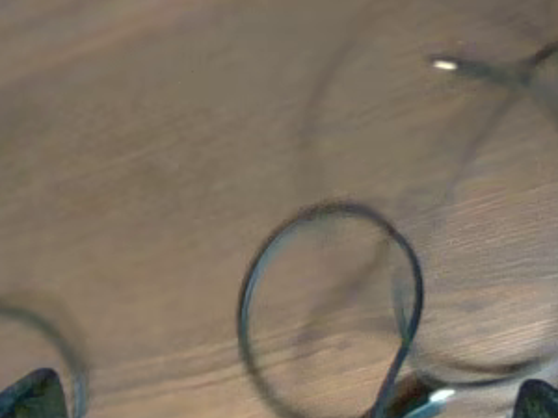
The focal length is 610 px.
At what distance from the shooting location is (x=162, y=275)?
1.500 feet

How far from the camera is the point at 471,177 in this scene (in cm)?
42.4

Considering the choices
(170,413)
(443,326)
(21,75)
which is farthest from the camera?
(21,75)

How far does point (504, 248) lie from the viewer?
0.42m

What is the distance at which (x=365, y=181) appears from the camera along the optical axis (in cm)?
43.8

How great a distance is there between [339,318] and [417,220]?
89 millimetres

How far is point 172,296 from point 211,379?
0.07m

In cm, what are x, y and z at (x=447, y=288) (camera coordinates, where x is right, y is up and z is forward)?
(11.8, -5.6, 42.0)

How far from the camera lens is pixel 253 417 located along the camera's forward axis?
1.426 feet

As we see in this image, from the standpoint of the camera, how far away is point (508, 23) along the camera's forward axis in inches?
16.94

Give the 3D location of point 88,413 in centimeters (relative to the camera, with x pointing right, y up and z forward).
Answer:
(-14.2, -15.3, 45.7)

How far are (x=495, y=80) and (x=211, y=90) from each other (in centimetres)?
21.1

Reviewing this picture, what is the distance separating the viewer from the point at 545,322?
0.41 m

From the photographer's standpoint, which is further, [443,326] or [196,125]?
[196,125]

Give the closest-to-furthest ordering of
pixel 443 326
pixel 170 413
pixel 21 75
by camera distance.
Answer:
1. pixel 443 326
2. pixel 170 413
3. pixel 21 75

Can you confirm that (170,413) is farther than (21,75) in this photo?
No

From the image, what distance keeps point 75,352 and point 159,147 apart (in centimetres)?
16.8

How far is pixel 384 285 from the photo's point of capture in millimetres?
428

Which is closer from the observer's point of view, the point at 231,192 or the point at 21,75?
the point at 231,192

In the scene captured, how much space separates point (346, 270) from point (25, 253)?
0.25 meters

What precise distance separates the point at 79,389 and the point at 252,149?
22.3cm

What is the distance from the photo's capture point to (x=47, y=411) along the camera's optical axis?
9.1 centimetres

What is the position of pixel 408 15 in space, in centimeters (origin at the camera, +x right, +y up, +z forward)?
(9.7, 14.4, 44.4)
